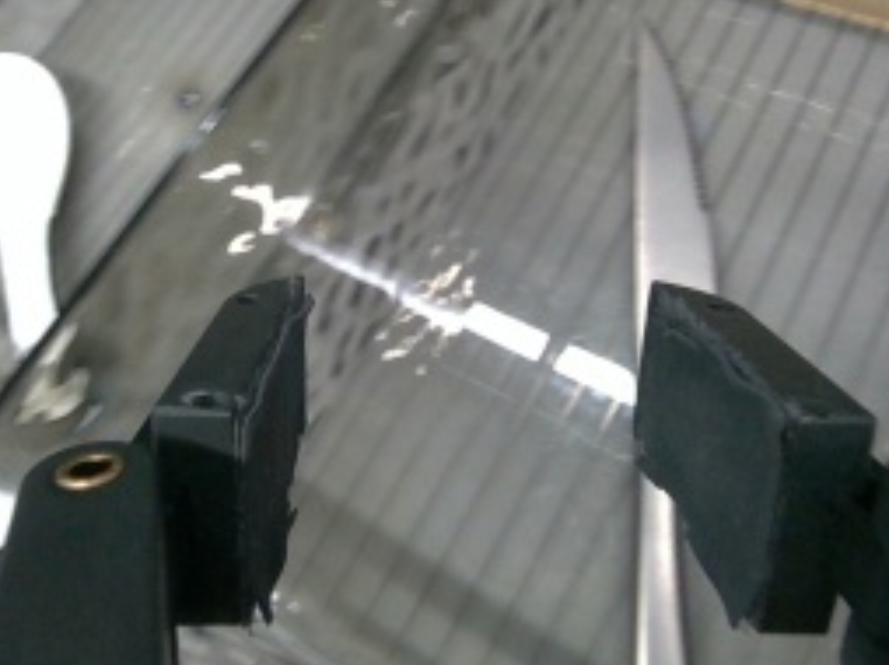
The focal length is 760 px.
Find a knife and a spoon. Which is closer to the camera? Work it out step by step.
Knife: pixel (673, 236), depth ~ 21.7 cm
Spoon: pixel (5, 113), depth ~ 26.0 cm
Depths: 21.7 < 26.0
Closer: knife
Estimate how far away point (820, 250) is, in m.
0.21
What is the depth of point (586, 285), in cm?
21.8
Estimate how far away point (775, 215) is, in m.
0.22
